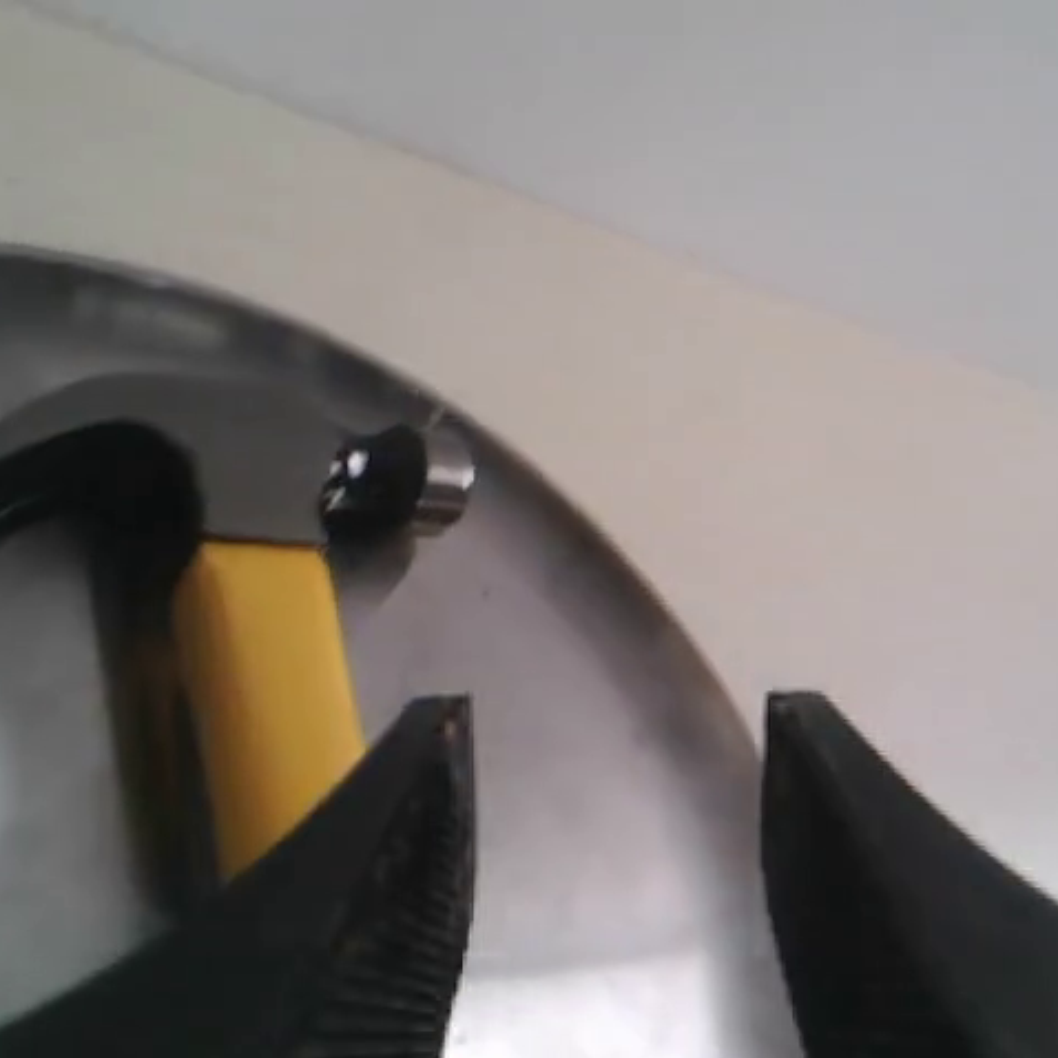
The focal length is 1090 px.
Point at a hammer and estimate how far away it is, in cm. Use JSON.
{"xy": [211, 492], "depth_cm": 19.1}
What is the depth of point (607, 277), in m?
0.395
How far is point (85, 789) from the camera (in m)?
0.169
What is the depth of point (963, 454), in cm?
50.7
